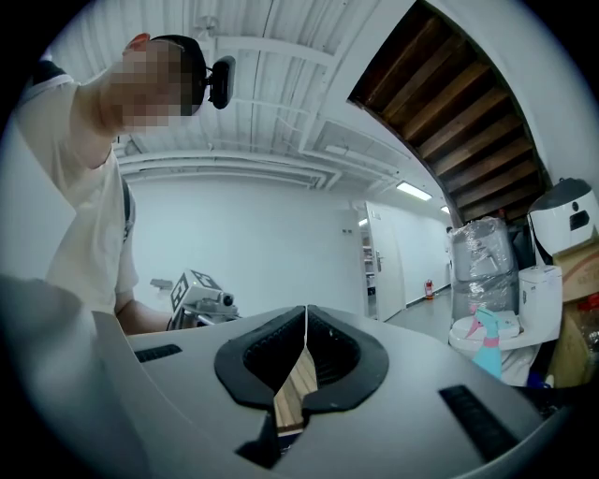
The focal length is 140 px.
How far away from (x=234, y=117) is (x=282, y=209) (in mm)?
1327

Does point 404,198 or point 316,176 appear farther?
point 404,198

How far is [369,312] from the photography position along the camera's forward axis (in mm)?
1980

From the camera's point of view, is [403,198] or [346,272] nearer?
[346,272]

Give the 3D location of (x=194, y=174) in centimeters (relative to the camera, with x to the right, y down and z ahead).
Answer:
(-153.8, -89.3, 157.0)

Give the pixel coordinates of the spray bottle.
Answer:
(487, 352)

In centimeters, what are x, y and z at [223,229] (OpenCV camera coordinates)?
(-104.5, -11.7, 165.9)

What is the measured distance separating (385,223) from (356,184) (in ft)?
2.961

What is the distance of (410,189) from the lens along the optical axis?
215.9cm

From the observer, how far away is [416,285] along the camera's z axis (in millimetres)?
2385

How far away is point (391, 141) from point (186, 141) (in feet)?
8.934

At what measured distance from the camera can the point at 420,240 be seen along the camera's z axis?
2.725 metres

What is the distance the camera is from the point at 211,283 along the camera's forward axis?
215 millimetres

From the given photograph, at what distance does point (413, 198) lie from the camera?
3.038 meters

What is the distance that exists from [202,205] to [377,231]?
266.2 cm

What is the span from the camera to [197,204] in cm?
162.0

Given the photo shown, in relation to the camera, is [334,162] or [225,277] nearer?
[225,277]

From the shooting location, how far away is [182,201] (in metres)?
1.562
